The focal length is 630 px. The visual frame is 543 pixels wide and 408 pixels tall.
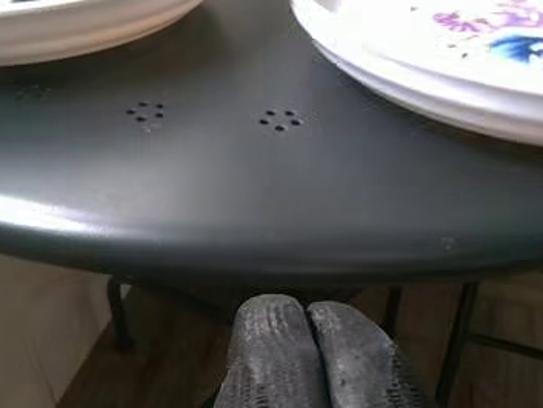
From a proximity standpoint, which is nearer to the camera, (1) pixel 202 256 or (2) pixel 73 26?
(1) pixel 202 256

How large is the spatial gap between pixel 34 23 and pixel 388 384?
0.685ft

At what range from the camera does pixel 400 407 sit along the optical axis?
0.065m

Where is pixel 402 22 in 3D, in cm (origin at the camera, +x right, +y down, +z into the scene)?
(6.0, -8.3, 29.7)

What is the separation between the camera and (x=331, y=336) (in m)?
0.080

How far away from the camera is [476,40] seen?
0.935 ft

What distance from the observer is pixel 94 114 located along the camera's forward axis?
0.246 m

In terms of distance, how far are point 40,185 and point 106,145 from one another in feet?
0.097

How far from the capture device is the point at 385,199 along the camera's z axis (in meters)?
0.204

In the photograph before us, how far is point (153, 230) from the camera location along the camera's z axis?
195 millimetres

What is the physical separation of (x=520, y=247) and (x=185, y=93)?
143mm

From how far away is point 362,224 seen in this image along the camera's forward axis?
0.195m

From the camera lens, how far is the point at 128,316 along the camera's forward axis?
1.052m

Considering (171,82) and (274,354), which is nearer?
(274,354)

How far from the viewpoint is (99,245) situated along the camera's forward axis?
195mm

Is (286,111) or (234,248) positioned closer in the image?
(234,248)

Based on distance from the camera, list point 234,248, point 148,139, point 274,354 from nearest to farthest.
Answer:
1. point 274,354
2. point 234,248
3. point 148,139

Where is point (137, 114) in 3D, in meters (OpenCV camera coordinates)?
(-0.052, -0.034, 0.247)

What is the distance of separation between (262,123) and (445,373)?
0.773 m

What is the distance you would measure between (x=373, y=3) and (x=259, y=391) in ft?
0.890

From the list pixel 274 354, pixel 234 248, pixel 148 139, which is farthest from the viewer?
pixel 148 139

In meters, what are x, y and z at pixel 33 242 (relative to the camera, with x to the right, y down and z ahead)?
(-0.077, 0.012, 0.200)
